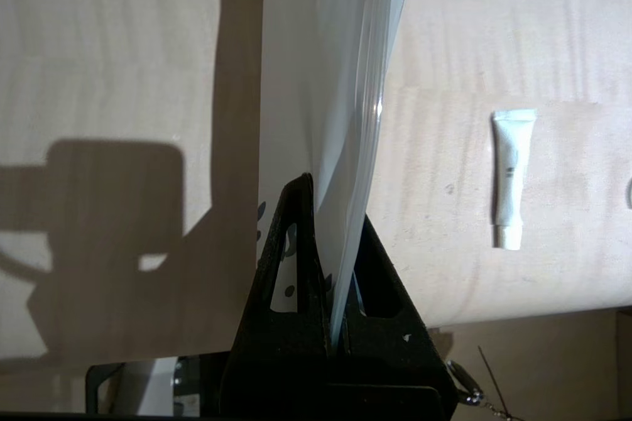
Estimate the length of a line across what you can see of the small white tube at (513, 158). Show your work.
Real span ~ 7.5 cm
Edge pixels: (513, 109), (513, 250)
Span in pixels = 250 - 109 = 141 px
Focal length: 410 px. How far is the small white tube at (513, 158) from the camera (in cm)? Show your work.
Depth = focal length * real span / span in pixels = 410 * 7.5 / 141 = 21.8 cm
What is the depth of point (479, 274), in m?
0.217
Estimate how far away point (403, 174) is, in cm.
20.0
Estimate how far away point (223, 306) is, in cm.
17.8
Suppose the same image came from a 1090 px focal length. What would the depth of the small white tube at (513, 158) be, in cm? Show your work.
Depth = focal length * real span / span in pixels = 1090 * 7.5 / 141 = 58.0 cm
